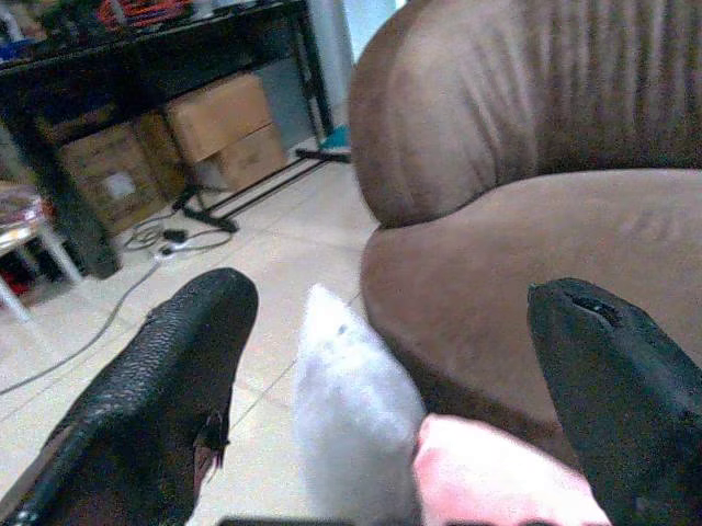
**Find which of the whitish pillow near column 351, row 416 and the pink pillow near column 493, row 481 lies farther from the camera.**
The whitish pillow.

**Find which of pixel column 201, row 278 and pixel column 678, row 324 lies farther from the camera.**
Pixel column 678, row 324.

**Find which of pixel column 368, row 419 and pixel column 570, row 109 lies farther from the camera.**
Pixel column 570, row 109.

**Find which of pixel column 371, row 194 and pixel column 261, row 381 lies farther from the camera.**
Pixel column 261, row 381.

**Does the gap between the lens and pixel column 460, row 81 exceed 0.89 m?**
No.

